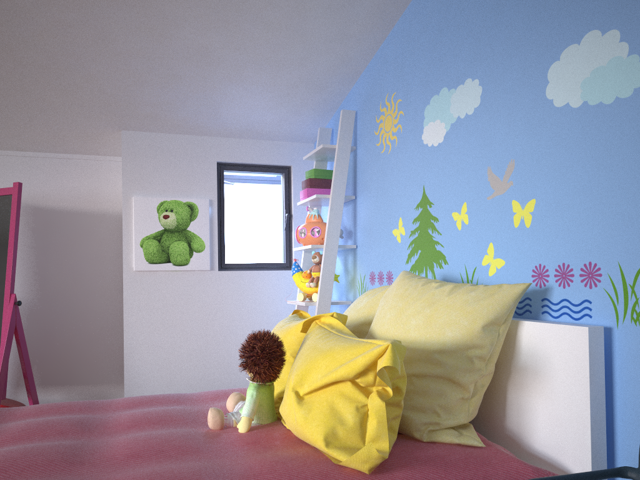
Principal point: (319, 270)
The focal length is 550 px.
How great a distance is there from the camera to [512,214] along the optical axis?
71.4 inches

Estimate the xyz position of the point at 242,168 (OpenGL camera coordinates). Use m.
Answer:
(-0.50, 0.66, -3.56)

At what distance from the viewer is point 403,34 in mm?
2506

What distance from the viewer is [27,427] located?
180cm

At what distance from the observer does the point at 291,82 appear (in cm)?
297

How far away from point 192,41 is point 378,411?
77.0 inches

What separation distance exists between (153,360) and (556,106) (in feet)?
8.56

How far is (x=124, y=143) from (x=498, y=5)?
2.27 m

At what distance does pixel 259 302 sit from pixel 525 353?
215 cm

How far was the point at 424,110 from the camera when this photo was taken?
7.68 feet

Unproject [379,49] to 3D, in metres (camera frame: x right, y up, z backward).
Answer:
(0.29, 1.10, -2.75)

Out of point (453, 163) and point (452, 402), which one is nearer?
point (452, 402)

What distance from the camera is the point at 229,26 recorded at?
2.48 m

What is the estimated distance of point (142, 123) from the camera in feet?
10.6

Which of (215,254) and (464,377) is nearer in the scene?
(464,377)

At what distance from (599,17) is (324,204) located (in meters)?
1.92

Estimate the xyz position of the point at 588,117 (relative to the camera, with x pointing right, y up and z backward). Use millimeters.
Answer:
(734, 418, -1514)

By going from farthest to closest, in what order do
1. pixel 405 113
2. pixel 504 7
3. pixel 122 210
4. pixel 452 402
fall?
pixel 122 210, pixel 405 113, pixel 504 7, pixel 452 402

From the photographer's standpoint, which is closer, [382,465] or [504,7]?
[382,465]

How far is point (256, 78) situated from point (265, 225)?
3.35 feet

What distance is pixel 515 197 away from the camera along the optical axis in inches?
70.9

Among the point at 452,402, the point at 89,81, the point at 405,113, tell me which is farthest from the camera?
the point at 89,81

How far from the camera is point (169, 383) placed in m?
3.35
